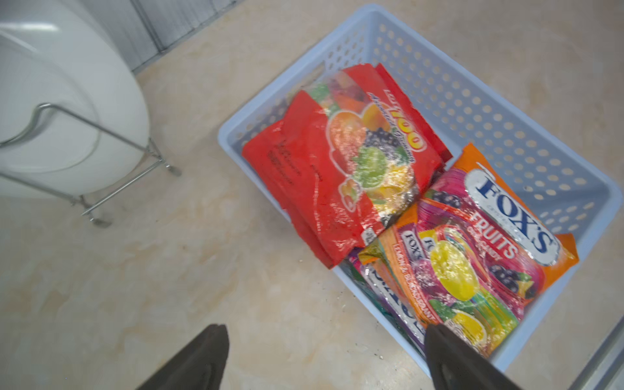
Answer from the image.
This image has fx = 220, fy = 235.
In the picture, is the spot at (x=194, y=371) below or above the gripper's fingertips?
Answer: below
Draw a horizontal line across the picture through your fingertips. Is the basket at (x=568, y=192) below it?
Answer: no
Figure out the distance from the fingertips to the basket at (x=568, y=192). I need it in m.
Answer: 0.318 m
